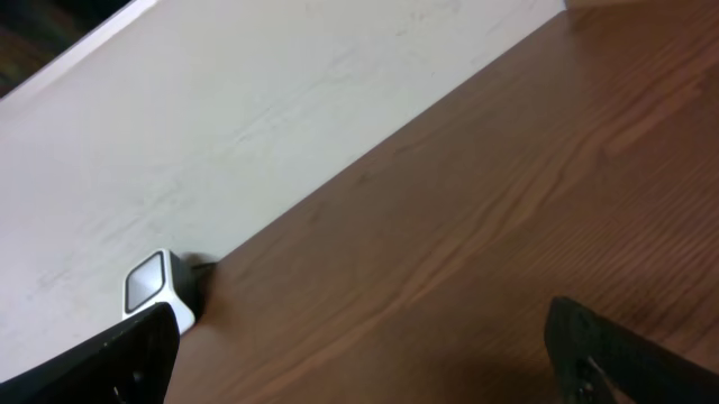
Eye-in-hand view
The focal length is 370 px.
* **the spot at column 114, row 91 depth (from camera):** 499 millimetres
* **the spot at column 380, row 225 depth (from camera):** 439 millimetres
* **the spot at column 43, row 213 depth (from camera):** 533 millimetres
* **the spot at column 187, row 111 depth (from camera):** 530 millimetres
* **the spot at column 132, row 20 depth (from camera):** 477 millimetres
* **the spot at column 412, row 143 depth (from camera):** 552 millimetres
